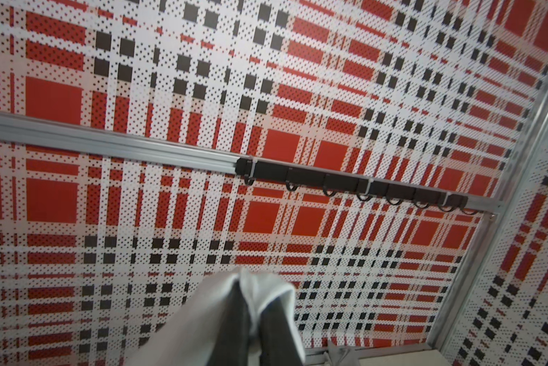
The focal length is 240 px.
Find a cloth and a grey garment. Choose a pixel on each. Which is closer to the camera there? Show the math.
Cloth: at (177, 349), depth ≈ 8.7 cm
Grey garment: at (341, 358), depth ≈ 61.5 cm
Comparison: 8.7 < 61.5
Answer: cloth
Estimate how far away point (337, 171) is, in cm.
48.0
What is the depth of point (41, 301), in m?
0.42
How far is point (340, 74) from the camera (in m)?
0.45
